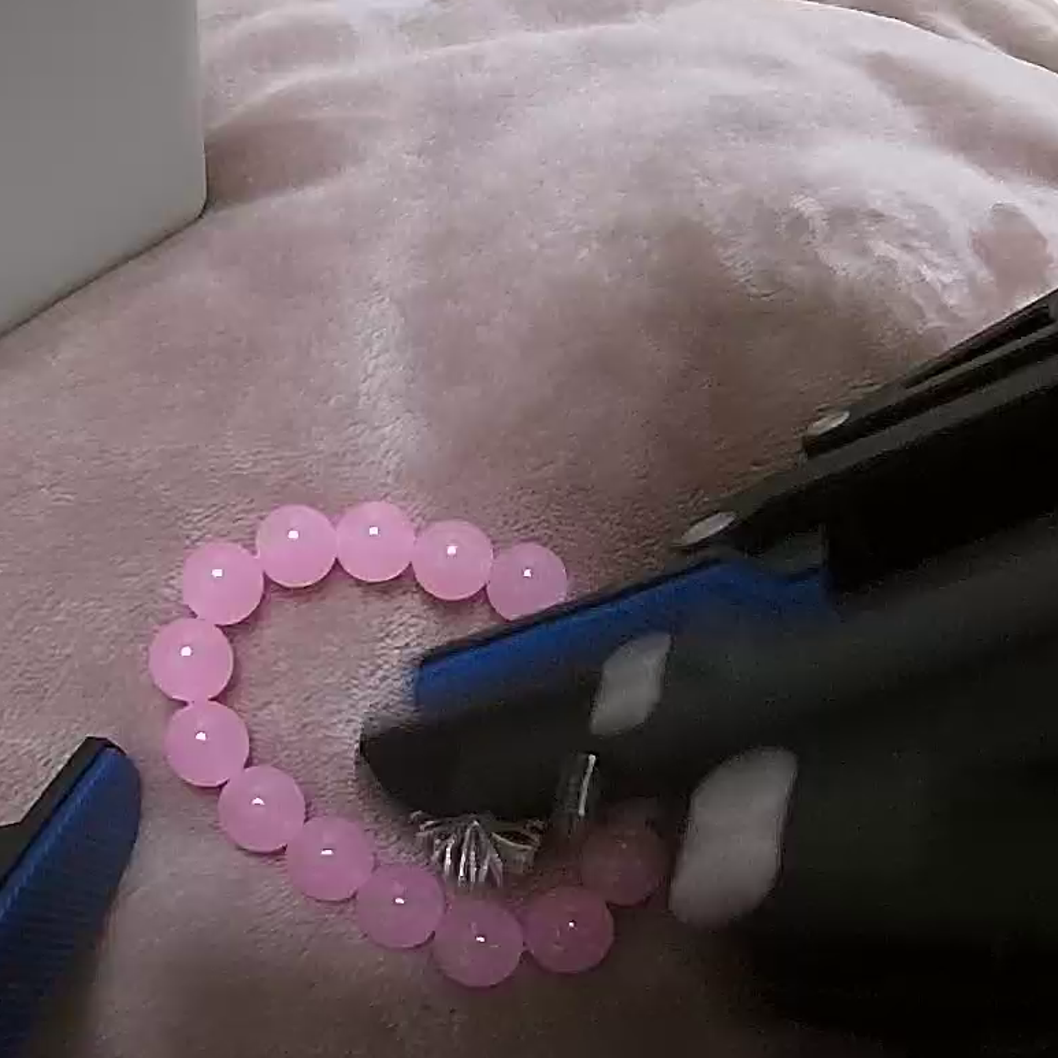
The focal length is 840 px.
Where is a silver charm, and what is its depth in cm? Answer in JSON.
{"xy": [472, 849], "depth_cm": 10.0}
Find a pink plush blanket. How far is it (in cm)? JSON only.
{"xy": [617, 138], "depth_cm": 16.5}
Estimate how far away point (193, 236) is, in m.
0.152
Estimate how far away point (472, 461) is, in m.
0.127
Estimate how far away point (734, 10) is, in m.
0.202
